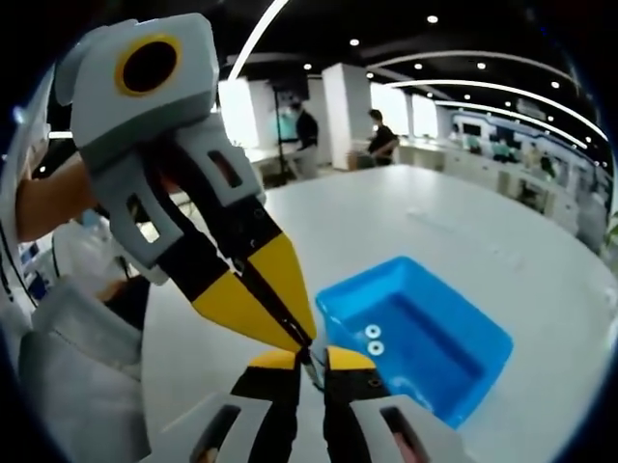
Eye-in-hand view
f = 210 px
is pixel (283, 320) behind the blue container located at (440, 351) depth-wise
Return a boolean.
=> false
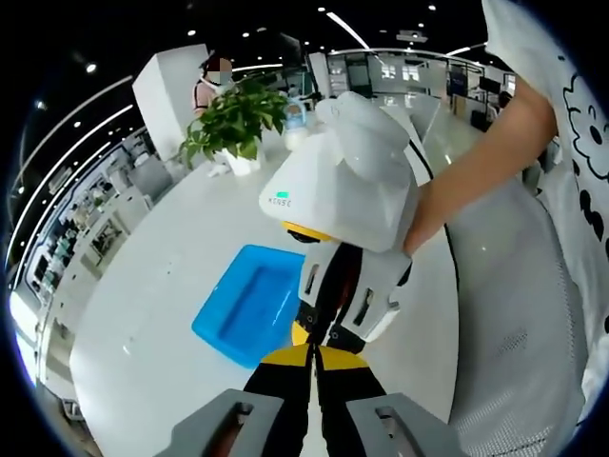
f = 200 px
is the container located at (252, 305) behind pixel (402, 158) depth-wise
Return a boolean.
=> true
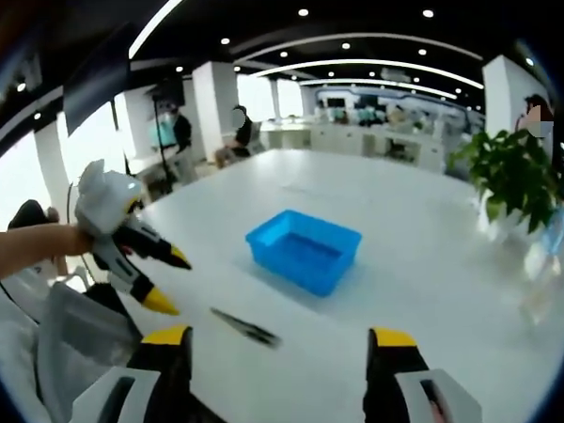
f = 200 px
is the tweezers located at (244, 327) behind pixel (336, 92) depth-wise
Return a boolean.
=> false
